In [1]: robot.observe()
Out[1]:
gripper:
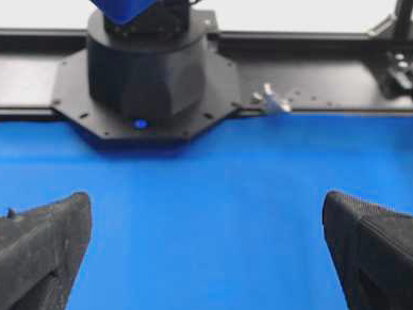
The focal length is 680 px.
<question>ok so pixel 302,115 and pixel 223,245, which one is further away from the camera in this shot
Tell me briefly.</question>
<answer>Pixel 302,115 is further.</answer>
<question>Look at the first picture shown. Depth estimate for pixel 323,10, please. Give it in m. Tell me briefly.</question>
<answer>Estimated at 0.986 m.</answer>
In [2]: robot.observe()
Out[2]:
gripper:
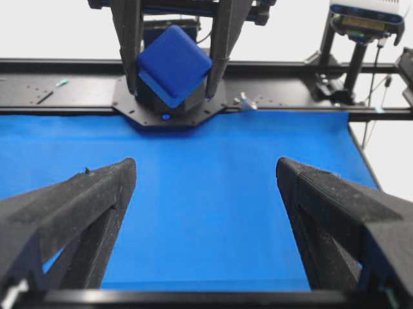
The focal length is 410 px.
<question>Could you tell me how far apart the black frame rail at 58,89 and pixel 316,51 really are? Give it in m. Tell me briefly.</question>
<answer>The distance is about 0.521 m.</answer>
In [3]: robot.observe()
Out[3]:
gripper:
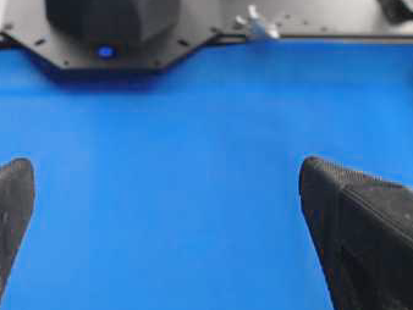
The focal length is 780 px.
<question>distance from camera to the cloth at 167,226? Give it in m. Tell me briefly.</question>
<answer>The cloth at 167,226 sits about 0.565 m away.</answer>
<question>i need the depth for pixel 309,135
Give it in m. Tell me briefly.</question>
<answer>Around 0.650 m.</answer>
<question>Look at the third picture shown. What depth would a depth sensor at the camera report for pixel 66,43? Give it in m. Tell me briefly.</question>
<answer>Roughly 0.672 m.</answer>
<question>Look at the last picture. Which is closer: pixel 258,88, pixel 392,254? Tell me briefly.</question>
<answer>It looks like pixel 392,254 is nearer.</answer>
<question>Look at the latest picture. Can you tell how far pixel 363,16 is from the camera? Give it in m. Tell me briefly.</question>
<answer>0.789 m from the camera.</answer>
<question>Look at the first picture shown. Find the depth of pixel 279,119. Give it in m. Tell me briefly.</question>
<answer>Estimated at 0.710 m.</answer>
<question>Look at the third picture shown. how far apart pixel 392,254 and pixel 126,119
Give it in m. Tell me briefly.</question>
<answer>Best guess: 0.542 m.</answer>
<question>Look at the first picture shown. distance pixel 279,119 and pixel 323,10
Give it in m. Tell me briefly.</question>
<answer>I'd say 0.338 m.</answer>
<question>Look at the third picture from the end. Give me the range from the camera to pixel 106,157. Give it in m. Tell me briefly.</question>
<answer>Roughly 0.672 m from the viewpoint.</answer>
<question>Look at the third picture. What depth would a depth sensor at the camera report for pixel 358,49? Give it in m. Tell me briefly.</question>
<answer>Estimated at 0.705 m.</answer>
